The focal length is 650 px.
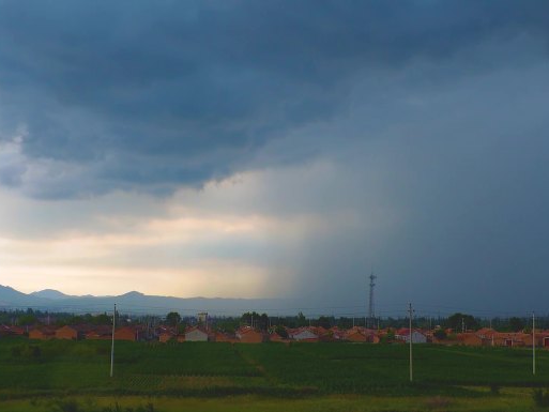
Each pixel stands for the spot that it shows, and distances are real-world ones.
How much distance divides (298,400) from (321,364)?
21.4m

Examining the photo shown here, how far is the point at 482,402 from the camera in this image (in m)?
31.3

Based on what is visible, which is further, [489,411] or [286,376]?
[286,376]

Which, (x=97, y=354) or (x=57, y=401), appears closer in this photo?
(x=57, y=401)

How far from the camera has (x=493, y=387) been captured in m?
37.0

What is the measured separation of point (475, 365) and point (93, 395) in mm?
33452

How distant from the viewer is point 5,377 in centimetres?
4098

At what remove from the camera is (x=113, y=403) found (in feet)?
99.1

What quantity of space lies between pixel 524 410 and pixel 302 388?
40.1ft

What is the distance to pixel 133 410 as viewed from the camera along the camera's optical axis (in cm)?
2593

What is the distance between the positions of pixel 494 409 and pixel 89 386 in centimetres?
2129

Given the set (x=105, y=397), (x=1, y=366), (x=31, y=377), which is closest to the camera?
(x=105, y=397)

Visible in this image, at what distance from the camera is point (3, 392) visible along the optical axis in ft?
111

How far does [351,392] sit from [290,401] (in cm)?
428

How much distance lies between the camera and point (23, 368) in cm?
4827

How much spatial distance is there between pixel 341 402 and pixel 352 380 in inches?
365

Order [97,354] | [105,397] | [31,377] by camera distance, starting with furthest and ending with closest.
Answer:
1. [97,354]
2. [31,377]
3. [105,397]

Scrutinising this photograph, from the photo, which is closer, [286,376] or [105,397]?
[105,397]

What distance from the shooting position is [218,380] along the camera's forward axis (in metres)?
40.9

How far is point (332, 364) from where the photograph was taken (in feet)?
176

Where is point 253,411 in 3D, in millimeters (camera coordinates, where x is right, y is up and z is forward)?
(-923, -8973, 28367)

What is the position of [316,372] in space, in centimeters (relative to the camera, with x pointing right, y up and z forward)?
(292, -1165, 4509)

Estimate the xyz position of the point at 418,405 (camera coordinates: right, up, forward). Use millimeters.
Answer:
(6775, -9351, 30096)
